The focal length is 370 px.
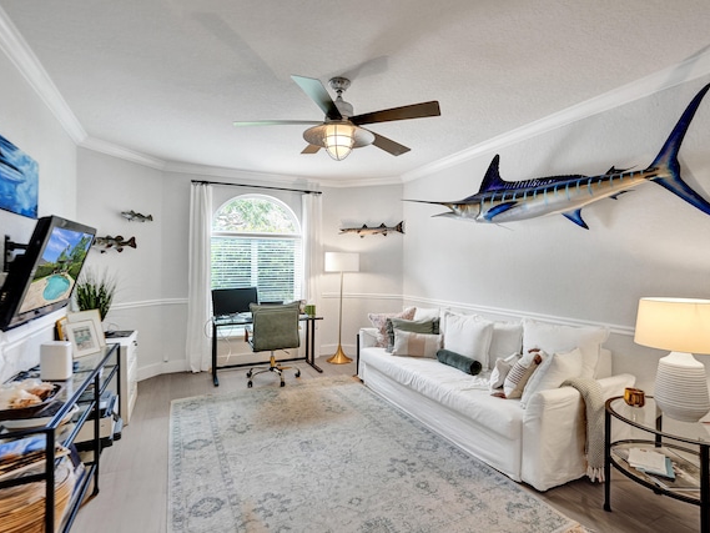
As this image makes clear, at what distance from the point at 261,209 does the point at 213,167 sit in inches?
32.0

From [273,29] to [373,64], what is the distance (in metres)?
0.63

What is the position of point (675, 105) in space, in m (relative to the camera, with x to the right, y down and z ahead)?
(2.07, -1.04, 2.39)

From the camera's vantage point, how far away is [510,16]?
1.86 m

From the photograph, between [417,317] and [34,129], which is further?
[417,317]

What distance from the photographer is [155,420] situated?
3.34m

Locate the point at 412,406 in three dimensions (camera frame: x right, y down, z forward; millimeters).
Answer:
(515, 1246, 3330)

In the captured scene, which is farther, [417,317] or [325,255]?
[325,255]

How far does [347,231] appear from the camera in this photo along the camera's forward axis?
5455 mm

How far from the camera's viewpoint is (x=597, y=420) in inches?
88.8

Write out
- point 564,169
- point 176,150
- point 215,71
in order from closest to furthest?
1. point 215,71
2. point 564,169
3. point 176,150

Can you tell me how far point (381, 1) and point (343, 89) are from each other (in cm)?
82

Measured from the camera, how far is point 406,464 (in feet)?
8.43

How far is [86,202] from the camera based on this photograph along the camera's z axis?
389cm

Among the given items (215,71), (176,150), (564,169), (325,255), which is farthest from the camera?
(325,255)

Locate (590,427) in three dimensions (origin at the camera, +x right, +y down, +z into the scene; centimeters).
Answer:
(144, 98, 227)

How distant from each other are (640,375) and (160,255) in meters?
4.94

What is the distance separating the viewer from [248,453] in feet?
8.97

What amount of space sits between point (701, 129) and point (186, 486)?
12.7 feet

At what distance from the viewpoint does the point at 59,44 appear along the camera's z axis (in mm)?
2178

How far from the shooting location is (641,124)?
8.40ft

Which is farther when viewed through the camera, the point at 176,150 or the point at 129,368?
the point at 176,150

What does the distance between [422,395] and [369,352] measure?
3.19ft
